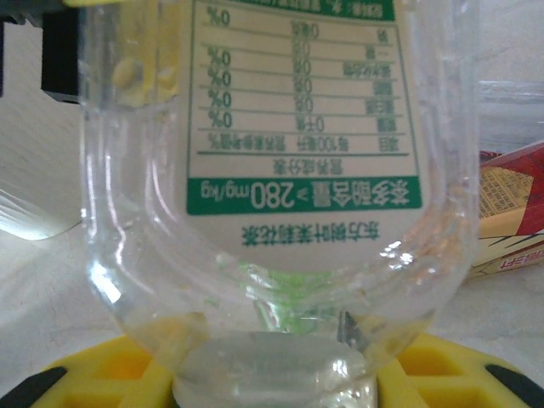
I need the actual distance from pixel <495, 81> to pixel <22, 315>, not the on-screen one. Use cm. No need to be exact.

56

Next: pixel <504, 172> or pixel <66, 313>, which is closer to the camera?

pixel <504, 172>

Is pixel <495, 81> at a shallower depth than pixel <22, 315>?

yep

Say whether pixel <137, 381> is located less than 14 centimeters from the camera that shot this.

yep

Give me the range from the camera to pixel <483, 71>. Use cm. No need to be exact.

33

